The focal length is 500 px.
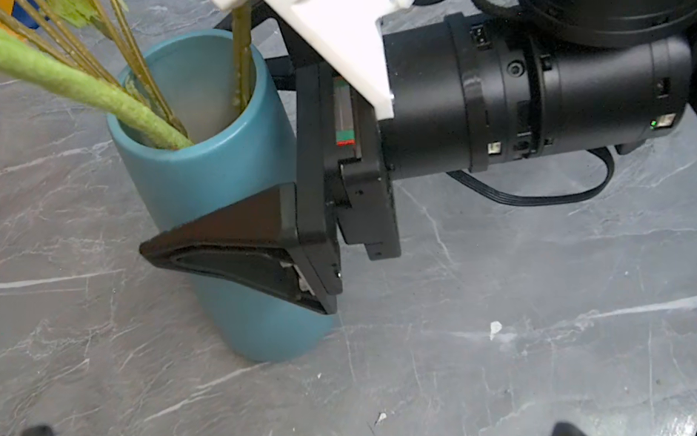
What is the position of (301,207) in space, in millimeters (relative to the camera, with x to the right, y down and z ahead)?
(-16, -4, 162)

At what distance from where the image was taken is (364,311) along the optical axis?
0.38 meters

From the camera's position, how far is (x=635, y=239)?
0.40 m

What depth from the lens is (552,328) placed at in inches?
14.56

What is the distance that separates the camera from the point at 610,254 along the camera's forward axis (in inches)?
15.49

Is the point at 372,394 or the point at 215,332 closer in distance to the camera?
the point at 372,394

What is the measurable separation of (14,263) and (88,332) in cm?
10.2

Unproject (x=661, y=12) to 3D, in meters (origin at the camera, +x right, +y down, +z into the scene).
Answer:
(0.090, -0.056, 0.149)

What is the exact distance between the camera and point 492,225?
408 millimetres

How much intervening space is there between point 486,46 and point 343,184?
7.2cm

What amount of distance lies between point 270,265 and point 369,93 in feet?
0.26

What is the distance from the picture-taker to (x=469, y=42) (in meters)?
0.18

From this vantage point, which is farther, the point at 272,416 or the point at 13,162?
the point at 13,162

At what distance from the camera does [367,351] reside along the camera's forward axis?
36.7 centimetres

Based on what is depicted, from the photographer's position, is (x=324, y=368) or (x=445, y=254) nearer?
(x=324, y=368)

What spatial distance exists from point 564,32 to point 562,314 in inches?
10.09

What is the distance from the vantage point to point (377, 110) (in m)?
0.17
